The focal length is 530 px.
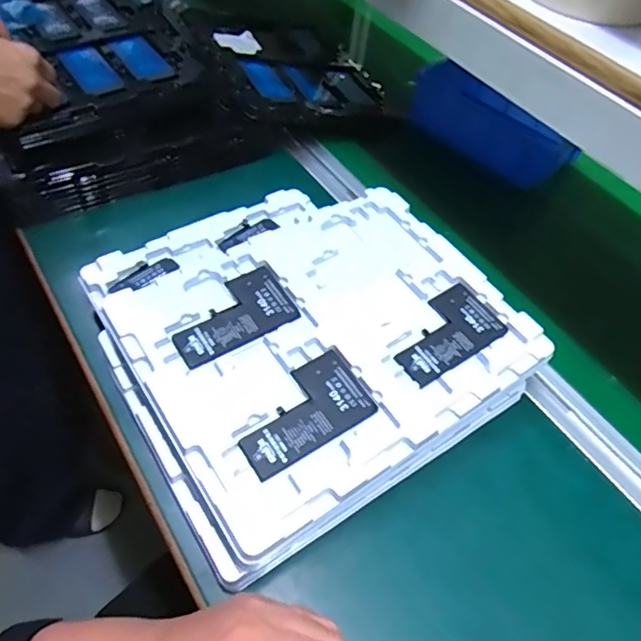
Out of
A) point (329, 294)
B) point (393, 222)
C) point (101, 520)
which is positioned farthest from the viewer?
point (101, 520)

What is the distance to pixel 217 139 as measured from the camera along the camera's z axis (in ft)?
1.854

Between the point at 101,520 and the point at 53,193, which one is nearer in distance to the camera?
the point at 53,193

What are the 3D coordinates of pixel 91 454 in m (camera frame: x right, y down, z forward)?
(-0.452, 0.265, 1.045)

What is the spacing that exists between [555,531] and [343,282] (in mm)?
242

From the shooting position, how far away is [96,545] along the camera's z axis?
994 mm

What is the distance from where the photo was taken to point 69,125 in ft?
1.716

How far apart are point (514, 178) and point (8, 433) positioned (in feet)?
2.999

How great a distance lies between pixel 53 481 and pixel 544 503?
953mm

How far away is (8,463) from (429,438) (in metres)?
0.899

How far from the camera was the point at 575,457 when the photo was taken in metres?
0.412

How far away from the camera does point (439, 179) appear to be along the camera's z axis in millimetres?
649

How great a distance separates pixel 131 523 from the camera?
100.1 cm

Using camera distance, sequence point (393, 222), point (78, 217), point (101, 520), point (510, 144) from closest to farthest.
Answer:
point (393, 222) < point (78, 217) < point (510, 144) < point (101, 520)

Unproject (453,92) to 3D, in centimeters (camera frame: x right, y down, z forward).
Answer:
(14.9, -25.7, 59.6)

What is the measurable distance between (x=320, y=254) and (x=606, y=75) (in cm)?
23.5

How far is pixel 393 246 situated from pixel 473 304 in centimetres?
8.5

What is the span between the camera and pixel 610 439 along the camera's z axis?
1.417 feet

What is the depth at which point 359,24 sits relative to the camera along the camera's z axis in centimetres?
96.4

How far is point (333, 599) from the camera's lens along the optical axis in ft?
1.130

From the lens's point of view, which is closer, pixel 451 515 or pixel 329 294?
pixel 451 515

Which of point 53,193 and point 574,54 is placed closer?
point 574,54

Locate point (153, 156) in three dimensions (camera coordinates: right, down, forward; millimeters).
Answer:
(-170, -167, 538)
